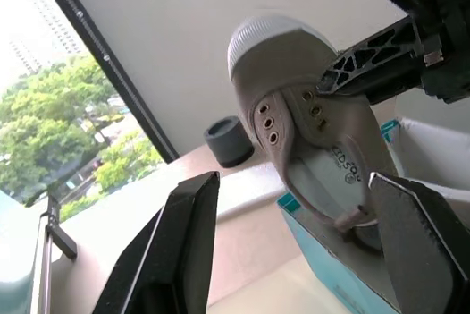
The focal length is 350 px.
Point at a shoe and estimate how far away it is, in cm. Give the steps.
Location: (323, 143)
Opposite edges: (270, 160), (366, 99)
Apparent size = sqrt((366 - 270)**2 + (160 - 99)**2) = 114 px
Physical size ~ 6.1 cm
Distance = focal length * physical size / apparent size = 350 * 6.1 / 114 = 18.7 cm
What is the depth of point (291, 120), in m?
0.191
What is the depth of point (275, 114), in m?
0.195
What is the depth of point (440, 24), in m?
0.153
